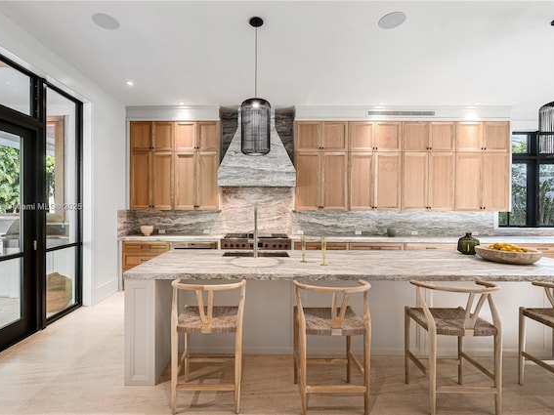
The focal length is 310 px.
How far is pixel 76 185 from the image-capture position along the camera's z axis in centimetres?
386

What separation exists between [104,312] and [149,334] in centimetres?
194

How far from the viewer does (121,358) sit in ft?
8.46

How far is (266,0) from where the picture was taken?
90.3 inches

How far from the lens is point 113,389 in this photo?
7.05 feet

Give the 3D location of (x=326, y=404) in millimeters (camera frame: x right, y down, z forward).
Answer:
(324, 1292, 2016)

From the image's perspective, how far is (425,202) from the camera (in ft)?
16.0

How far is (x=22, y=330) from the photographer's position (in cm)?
294

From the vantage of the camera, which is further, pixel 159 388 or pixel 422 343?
pixel 422 343

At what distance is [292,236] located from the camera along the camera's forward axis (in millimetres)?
4718

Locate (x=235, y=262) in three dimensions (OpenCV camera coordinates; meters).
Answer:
(-0.33, 0.44, 2.45)

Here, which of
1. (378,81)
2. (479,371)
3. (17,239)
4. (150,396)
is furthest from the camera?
(378,81)

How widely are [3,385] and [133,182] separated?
124 inches

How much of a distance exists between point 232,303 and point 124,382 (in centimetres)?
94

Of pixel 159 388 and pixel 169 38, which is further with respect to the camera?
pixel 169 38

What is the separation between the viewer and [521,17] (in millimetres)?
2556

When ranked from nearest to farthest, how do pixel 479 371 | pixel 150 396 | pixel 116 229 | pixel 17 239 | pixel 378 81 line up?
1. pixel 150 396
2. pixel 479 371
3. pixel 17 239
4. pixel 378 81
5. pixel 116 229

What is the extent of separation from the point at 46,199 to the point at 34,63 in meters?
1.36

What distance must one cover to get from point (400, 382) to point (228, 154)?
142 inches

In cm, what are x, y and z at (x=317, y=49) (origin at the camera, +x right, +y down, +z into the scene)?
(39, -154, 300)

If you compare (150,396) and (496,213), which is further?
(496,213)

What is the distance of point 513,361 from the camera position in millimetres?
2590

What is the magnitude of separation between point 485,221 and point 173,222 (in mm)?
5239
